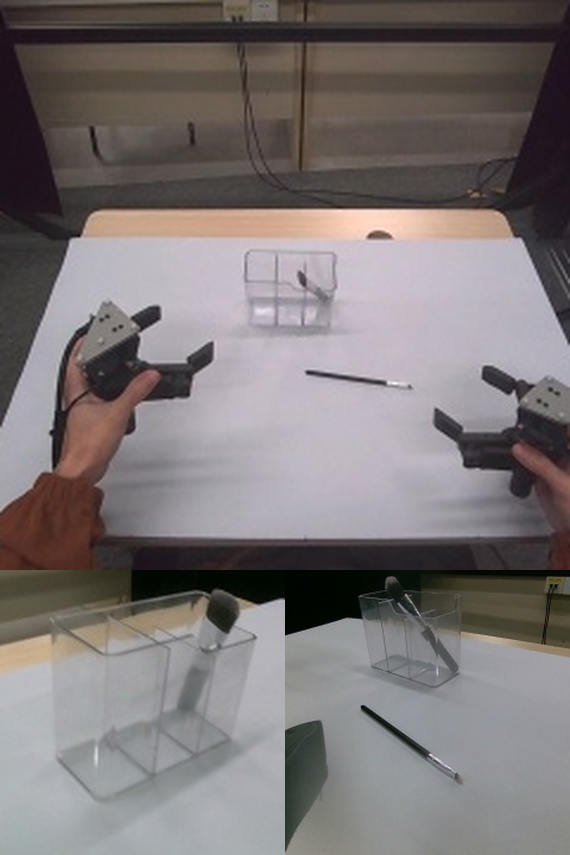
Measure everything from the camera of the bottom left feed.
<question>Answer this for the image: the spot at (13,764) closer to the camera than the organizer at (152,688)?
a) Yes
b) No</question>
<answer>b)</answer>
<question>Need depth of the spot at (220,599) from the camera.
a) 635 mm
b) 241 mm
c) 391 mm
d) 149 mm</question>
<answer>b)</answer>
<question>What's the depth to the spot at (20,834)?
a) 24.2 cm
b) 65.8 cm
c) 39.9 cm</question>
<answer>a)</answer>
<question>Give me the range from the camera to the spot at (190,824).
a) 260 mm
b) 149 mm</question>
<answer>a)</answer>
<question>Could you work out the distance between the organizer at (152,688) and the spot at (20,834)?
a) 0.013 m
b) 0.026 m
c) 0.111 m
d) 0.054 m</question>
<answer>c)</answer>
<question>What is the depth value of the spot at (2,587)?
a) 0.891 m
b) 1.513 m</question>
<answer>b)</answer>
